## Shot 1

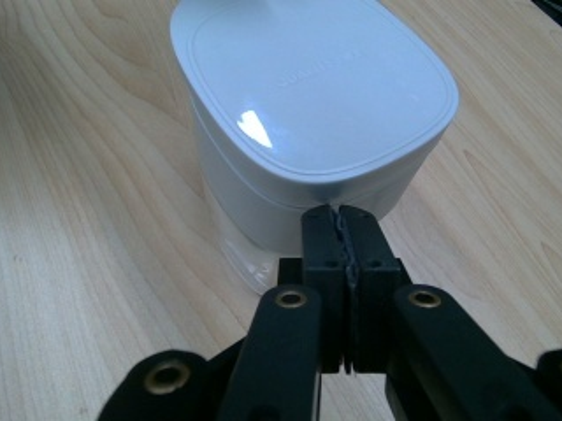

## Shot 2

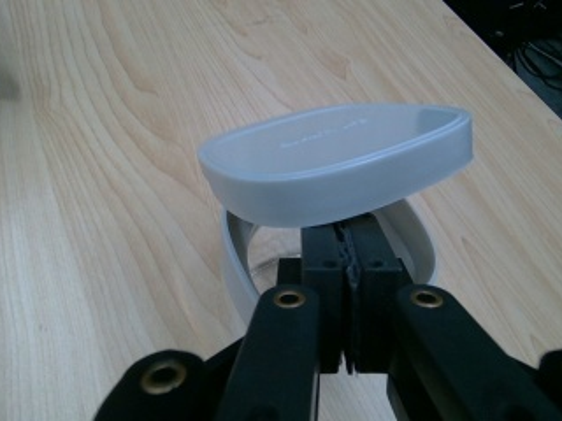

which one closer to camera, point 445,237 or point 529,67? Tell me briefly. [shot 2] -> Point 445,237.
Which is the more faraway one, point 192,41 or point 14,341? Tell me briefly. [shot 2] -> point 192,41
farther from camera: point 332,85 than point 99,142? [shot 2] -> Yes.
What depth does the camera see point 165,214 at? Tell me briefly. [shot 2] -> Estimated at 25.4 cm.
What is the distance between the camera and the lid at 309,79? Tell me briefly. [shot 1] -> Depth: 9.3 cm.
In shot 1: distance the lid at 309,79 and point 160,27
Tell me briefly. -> Roughly 23.3 cm.
